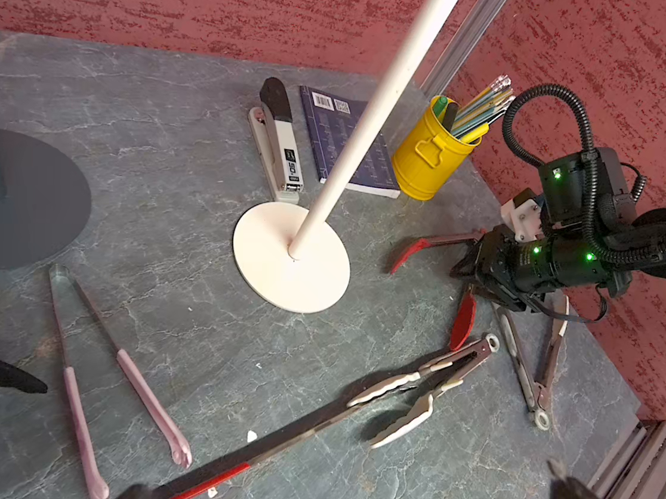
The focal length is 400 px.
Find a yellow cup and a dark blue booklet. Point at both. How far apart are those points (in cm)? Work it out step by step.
Yellow cup: pixel (431, 152), depth ≈ 57.7 cm
Dark blue booklet: pixel (331, 113), depth ≈ 63.0 cm
Gap across the image ≈ 16.3 cm
Depth gap = 63.0 - 57.7 = 5.3 cm
Straight-line distance = sqrt(gap across the image^2 + depth gap^2) = sqrt(16.3^2 + 5.3^2) = 17.1 cm
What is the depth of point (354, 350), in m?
0.437
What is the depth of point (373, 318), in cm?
47.5
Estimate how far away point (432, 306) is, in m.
0.534
